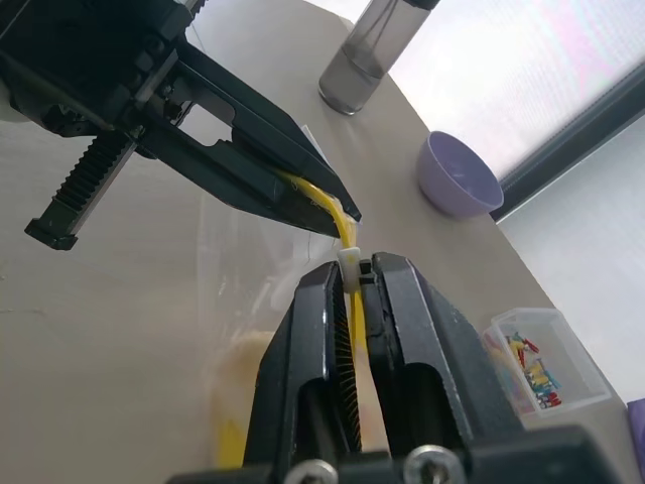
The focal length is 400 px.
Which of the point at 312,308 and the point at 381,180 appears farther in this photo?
the point at 381,180

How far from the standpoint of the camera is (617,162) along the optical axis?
2.375 feet

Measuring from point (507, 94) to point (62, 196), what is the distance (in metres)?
0.91

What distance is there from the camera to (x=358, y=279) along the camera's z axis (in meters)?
0.09

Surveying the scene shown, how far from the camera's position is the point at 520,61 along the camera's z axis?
817mm

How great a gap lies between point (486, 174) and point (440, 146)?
3.16 inches

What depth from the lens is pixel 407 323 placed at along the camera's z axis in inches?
2.65

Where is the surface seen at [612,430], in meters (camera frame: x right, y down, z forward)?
(0.346, 0.226, 0.464)

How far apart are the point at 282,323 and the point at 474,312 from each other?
41.8 centimetres

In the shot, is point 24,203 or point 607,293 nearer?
point 24,203

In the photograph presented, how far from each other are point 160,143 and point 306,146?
46 millimetres

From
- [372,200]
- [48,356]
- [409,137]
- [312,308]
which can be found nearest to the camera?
[312,308]

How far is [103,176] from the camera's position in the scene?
5.31 inches

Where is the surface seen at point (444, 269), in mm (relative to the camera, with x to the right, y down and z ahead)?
(147, 35, 469)

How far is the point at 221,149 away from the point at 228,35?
17.61 inches

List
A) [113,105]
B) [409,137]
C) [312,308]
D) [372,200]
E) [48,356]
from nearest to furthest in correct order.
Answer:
[312,308]
[113,105]
[48,356]
[372,200]
[409,137]

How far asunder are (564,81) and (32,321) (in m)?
0.92

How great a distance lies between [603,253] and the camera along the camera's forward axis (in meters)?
0.73

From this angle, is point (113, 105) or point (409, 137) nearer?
point (113, 105)

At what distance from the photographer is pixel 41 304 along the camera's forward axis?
0.20 m

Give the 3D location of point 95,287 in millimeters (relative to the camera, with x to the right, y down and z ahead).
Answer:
(-130, 27, 226)

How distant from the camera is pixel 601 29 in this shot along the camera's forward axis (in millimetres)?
717

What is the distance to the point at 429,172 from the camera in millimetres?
536
